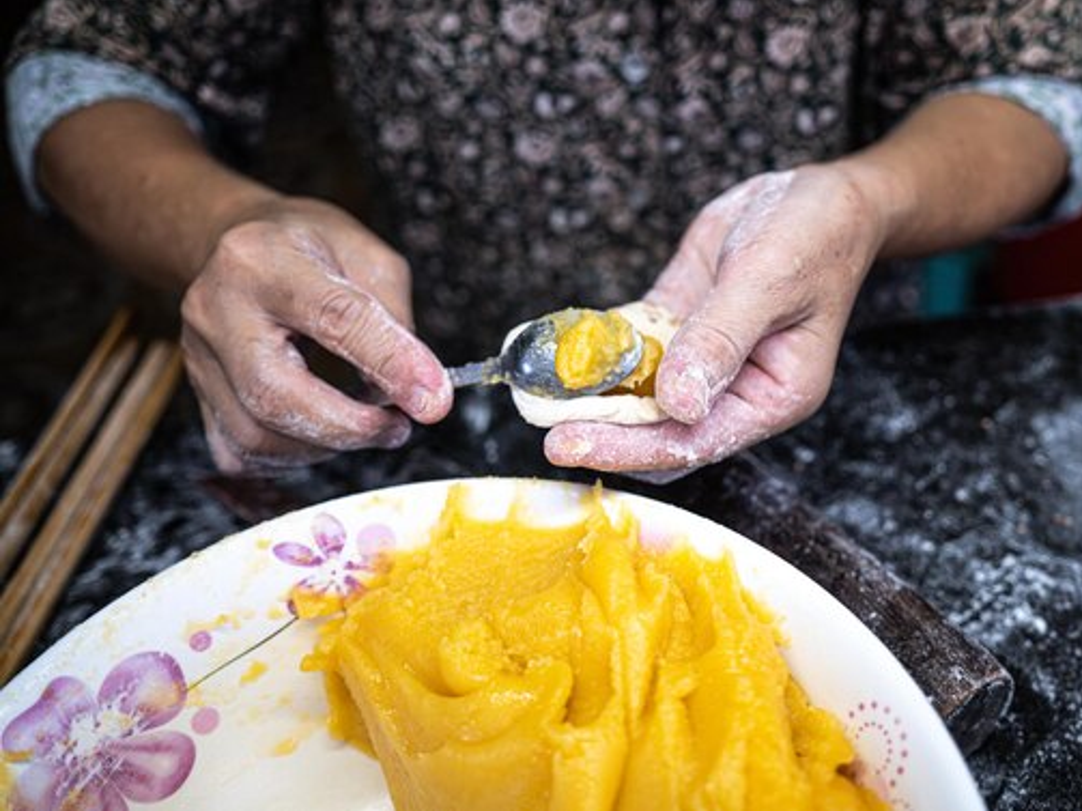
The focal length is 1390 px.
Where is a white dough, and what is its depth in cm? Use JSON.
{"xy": [601, 403], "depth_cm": 51.9}
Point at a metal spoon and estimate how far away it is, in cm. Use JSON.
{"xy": [541, 362], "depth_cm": 52.4}
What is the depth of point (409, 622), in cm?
47.2
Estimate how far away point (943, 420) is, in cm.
66.4
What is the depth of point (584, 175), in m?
0.737
